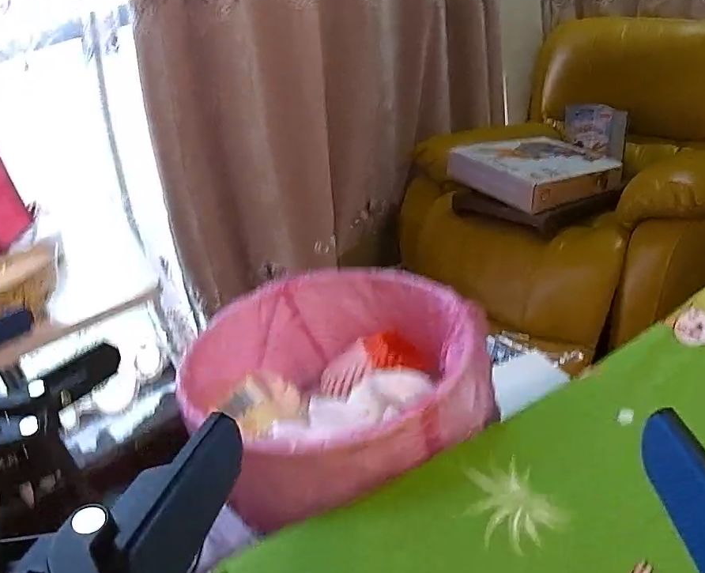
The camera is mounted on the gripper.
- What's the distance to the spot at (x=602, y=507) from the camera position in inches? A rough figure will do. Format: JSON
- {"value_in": 9}
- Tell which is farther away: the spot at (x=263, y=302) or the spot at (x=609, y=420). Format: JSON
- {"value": "spot at (x=263, y=302)"}
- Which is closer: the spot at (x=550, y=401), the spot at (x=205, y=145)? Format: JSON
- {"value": "spot at (x=550, y=401)"}
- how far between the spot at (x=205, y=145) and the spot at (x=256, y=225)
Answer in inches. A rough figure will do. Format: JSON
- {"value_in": 10}
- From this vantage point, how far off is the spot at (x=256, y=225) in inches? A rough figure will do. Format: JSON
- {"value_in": 48}
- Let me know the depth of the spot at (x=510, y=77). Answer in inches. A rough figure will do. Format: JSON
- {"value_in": 63}
